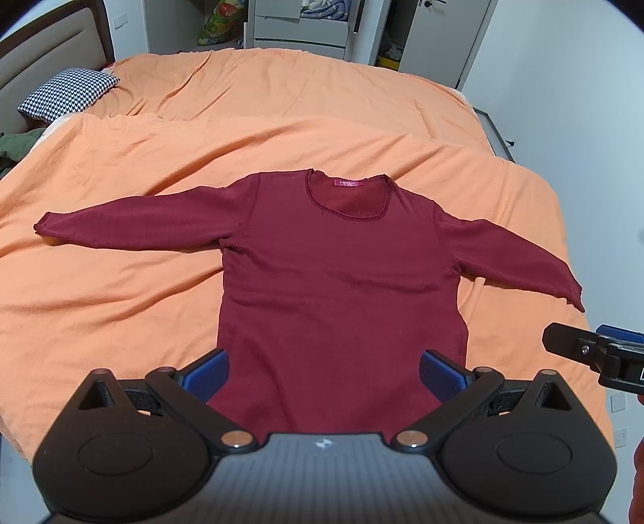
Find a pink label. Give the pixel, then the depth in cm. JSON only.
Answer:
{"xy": [348, 184], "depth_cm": 56.5}

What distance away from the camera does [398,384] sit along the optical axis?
0.413 m

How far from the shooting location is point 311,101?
0.936m

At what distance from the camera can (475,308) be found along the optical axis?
1.687ft

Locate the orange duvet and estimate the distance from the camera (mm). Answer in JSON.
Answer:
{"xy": [121, 282], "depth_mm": 391}

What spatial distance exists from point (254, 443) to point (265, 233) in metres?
0.457

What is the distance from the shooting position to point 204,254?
1.502ft

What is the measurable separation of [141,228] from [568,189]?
218.8cm

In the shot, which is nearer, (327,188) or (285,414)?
(285,414)

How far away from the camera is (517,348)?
0.474 meters

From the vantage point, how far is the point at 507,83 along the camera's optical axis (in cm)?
191.1

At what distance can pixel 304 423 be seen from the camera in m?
0.367

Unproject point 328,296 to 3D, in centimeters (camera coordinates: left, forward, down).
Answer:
(0.5, 46.2, 1.7)

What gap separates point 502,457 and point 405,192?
1.949 ft

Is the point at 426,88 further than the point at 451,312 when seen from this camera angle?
Yes

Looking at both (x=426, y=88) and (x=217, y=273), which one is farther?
(x=426, y=88)

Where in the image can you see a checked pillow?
[69, 95]

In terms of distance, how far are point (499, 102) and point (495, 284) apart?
2595mm

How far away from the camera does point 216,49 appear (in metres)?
2.178

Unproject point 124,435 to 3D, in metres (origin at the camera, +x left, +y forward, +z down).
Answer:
(0.050, 0.052, 0.036)
